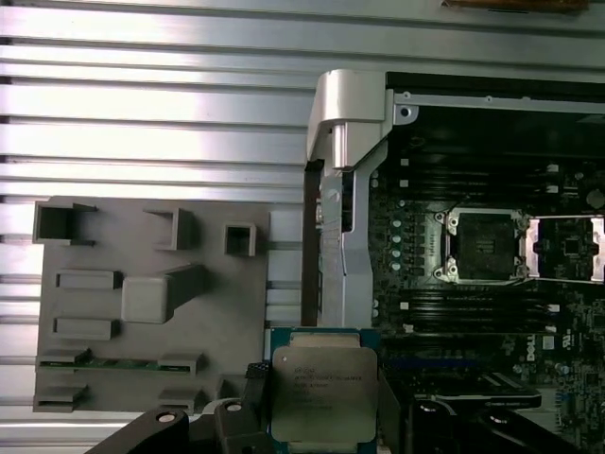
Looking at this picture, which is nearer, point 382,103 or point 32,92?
point 382,103

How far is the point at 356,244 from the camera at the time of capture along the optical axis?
8.97 inches

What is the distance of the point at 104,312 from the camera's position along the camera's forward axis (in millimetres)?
364

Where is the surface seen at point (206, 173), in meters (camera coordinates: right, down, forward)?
(-0.095, -0.058, 0.380)

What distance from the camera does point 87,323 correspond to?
0.355 m

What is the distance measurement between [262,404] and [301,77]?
340 mm

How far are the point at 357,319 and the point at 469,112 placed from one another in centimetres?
14.4

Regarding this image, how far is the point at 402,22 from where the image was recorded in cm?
39.4

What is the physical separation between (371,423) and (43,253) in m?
0.358

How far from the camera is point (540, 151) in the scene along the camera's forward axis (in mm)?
358

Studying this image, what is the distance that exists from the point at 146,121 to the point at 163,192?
7.5 cm

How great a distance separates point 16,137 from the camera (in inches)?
14.69

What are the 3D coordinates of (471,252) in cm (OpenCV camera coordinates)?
(16.8, 2.1, 36.7)

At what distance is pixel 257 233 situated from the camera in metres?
0.376

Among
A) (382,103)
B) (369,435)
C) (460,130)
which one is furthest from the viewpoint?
(460,130)

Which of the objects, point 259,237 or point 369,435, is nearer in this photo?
point 369,435

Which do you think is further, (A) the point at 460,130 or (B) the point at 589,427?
(B) the point at 589,427

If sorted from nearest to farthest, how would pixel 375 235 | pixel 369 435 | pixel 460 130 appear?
pixel 369 435 → pixel 460 130 → pixel 375 235

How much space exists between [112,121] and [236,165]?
0.133 metres

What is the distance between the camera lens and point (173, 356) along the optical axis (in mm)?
362

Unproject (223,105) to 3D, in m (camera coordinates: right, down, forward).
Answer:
(-0.079, -0.128, 0.383)

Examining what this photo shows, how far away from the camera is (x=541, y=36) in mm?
401

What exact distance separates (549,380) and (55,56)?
595 millimetres
